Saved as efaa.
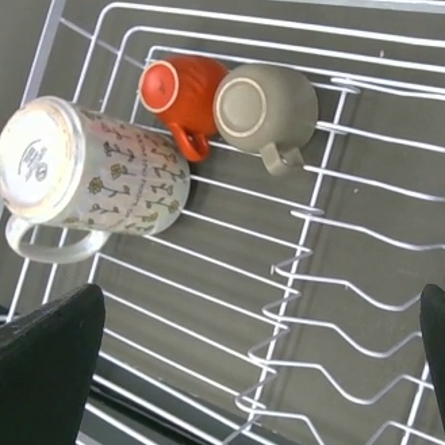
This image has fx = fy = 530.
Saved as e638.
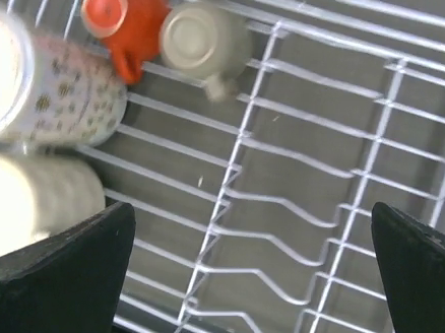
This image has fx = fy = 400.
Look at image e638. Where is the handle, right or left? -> left
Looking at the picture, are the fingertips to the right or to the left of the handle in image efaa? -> right
